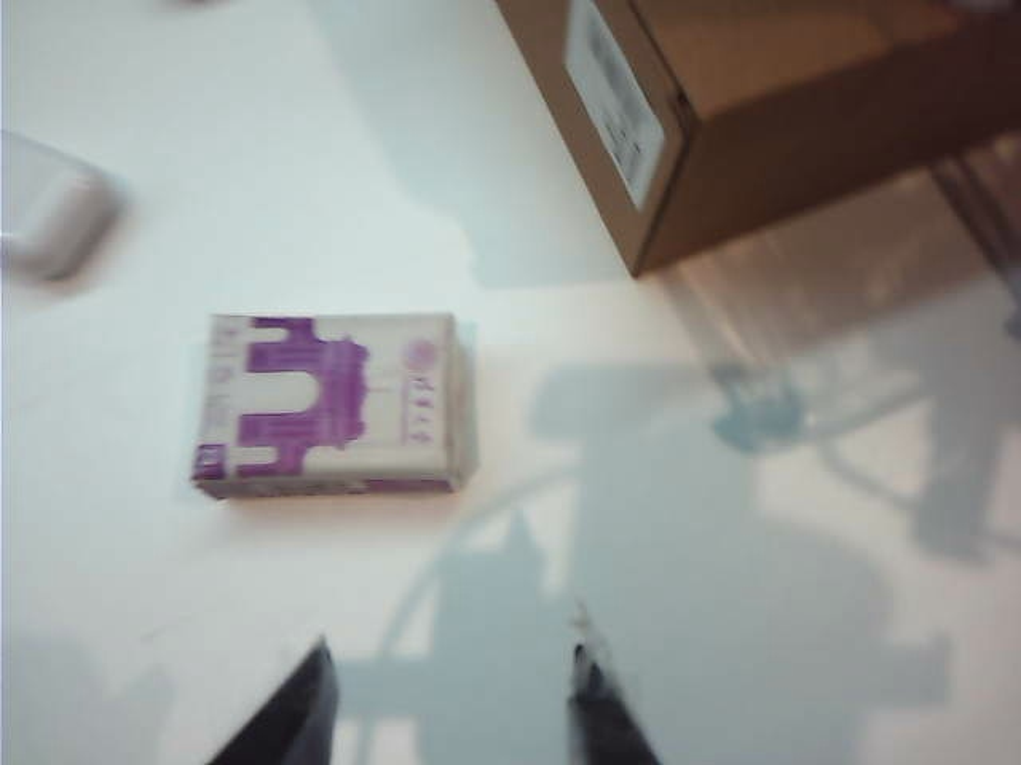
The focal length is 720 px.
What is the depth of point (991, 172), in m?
0.273
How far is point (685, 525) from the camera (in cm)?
23.1
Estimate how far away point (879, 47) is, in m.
0.183
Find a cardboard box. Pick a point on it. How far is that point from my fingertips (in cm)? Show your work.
Where the fingertips would meet: at (453, 674), depth ≈ 9.5 cm
Cardboard box: at (713, 118), depth ≈ 18.0 cm
Forward = object depth - fingertip depth = 18.0 - 9.5 = 8.5 cm
Right of the fingertips ≈ 5.6 cm
Down from the fingertips ≈ -10.4 cm
Distance = √(forward² + right² + down²) = √(8.5² + 5.6² + (-10.4)²) = 14.6 cm
